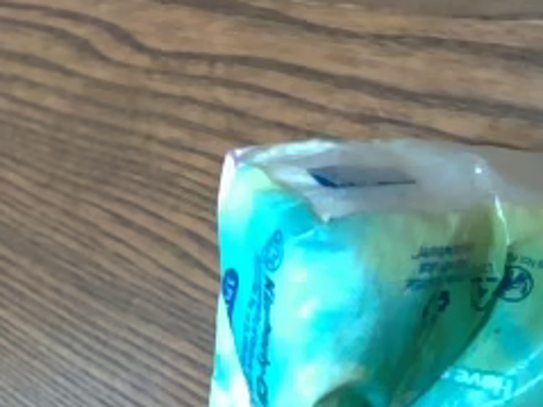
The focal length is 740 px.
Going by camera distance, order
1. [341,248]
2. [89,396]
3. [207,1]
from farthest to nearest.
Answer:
[89,396]
[207,1]
[341,248]

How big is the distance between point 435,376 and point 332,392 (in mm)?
22

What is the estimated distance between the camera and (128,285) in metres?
0.191

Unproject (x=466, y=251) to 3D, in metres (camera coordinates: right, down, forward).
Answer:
(0.023, 0.006, 0.085)

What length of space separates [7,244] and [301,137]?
0.117 metres

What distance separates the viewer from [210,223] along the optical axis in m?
0.171

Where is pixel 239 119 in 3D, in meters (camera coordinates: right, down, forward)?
(-0.007, -0.019, 0.166)

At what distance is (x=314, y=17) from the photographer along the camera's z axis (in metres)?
0.152

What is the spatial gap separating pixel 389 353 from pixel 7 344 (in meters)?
0.177

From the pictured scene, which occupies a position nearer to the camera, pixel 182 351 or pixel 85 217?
pixel 182 351

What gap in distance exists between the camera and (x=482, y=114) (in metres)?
0.128

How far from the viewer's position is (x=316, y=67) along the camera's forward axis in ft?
0.498

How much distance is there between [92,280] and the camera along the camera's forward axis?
0.201 meters

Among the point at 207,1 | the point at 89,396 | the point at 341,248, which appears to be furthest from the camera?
the point at 89,396

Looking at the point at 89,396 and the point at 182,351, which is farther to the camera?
the point at 89,396

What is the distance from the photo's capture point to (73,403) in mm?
206

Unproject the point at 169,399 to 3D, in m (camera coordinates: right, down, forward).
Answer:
(-0.025, 0.048, 0.181)

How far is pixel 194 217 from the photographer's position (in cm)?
17.5

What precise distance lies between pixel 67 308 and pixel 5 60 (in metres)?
0.080

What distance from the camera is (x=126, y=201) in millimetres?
192

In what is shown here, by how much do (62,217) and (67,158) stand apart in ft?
0.054

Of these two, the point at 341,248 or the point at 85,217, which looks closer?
the point at 341,248

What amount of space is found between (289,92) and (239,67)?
16mm
